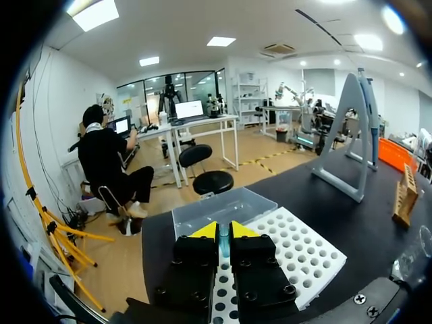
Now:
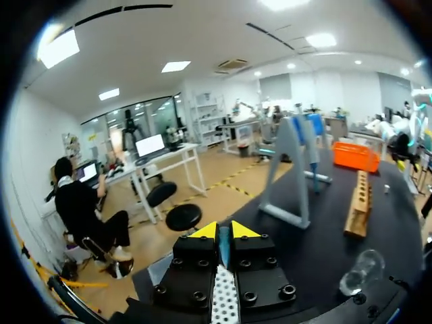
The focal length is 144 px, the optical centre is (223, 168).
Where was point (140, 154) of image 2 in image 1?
[178, 117]
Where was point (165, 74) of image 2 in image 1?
[209, 48]
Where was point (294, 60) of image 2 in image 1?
[340, 56]
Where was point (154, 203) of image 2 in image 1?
[185, 163]
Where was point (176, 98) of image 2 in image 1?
[218, 74]
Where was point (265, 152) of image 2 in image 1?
[302, 141]
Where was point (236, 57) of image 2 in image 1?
[283, 42]
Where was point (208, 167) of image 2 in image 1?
[242, 144]
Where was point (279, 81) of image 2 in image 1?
[323, 75]
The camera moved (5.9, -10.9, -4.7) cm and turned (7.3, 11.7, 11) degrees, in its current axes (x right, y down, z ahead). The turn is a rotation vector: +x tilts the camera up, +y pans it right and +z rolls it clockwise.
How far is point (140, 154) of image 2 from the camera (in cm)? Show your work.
Match in image 1: (178, 117)
Lens distortion: too large to triangulate
Estimated depth ≈ 159.1 cm
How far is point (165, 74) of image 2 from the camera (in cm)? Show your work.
Match in image 1: (209, 48)
Lens distortion: too large to triangulate
Estimated depth ≈ 320.6 cm
